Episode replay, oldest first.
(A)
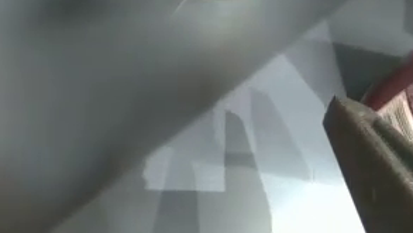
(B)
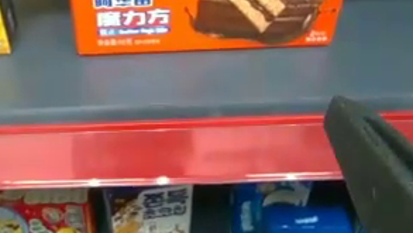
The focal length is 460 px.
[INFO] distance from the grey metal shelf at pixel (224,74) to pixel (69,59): 4.1 in
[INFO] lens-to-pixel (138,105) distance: 10.7 in
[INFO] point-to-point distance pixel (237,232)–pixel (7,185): 17.3 in
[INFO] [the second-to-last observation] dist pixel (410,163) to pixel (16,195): 6.3 in
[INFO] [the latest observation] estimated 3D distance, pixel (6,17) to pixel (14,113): 3.2 in
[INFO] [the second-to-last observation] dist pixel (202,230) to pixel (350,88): 3.8 in
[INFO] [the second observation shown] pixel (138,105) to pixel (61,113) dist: 1.8 in
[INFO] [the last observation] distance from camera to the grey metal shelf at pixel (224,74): 11.9 in
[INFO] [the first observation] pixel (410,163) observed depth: 4.2 in
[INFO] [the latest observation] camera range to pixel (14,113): 10.3 in
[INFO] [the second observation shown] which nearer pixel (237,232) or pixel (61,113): Pixel (61,113)
